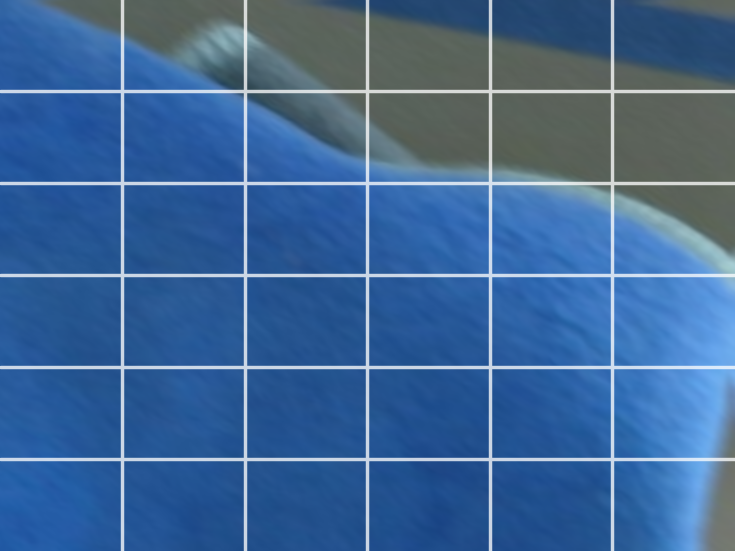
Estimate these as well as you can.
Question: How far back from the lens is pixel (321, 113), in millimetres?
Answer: 169 mm

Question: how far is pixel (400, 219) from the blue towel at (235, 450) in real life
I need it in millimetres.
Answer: 41 mm

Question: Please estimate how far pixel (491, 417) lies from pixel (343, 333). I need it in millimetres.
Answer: 23 mm

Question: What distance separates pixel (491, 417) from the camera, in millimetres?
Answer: 140 mm

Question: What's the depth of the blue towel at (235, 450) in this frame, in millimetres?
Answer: 149 mm

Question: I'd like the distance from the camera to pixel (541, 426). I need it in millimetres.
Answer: 139 mm

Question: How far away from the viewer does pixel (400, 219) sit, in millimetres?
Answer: 144 mm

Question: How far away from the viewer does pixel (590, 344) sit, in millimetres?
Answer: 140 mm

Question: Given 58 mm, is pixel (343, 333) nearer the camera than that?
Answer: no

